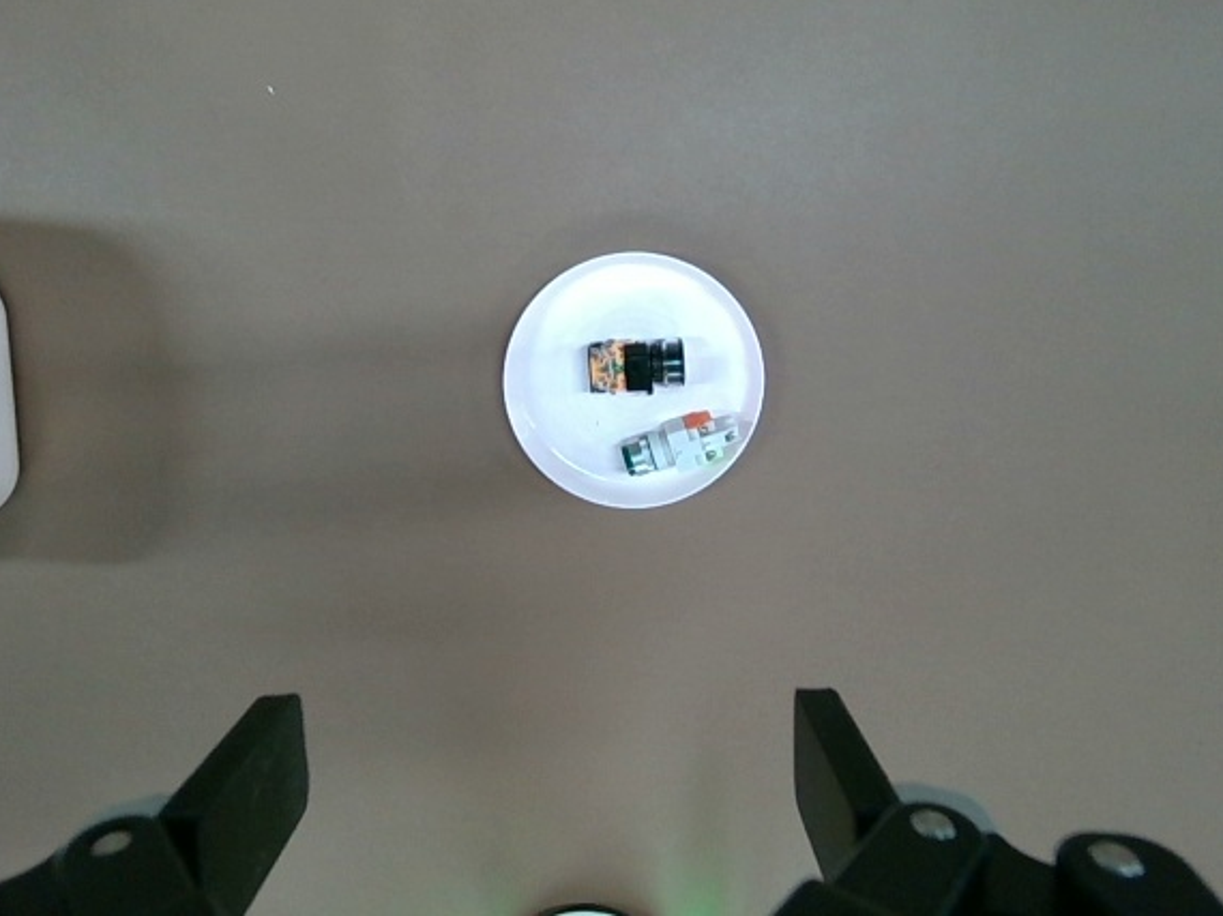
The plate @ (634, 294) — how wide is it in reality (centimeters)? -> 18.6
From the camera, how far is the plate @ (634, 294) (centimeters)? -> 58.7
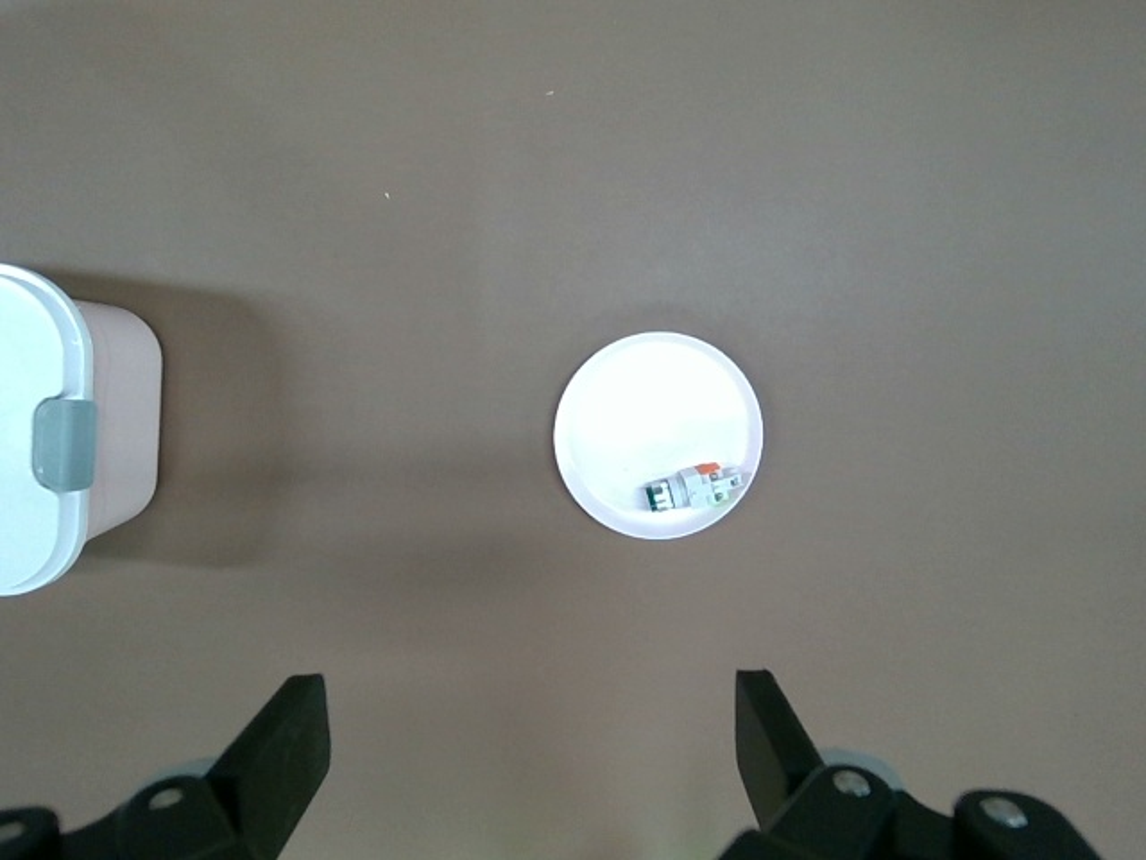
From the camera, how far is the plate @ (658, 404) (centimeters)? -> 62.1
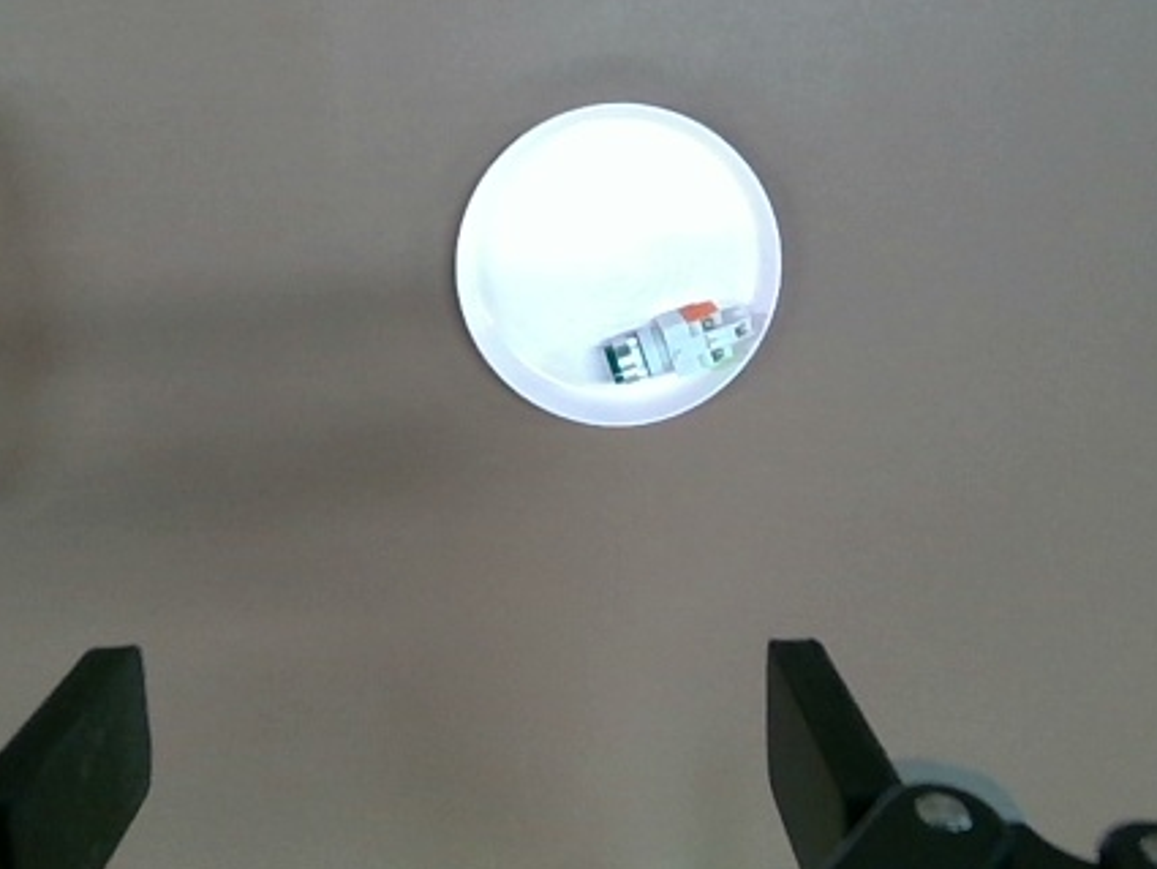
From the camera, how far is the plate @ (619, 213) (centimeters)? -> 60.5
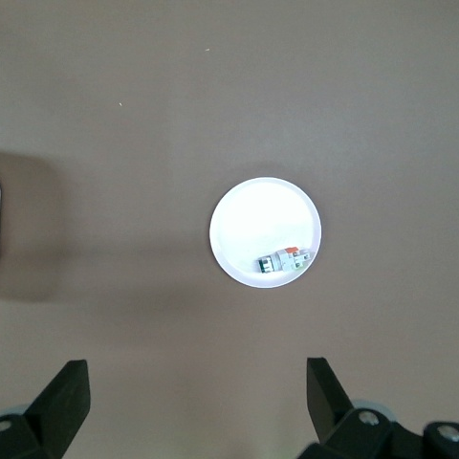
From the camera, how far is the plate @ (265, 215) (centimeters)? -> 62.1
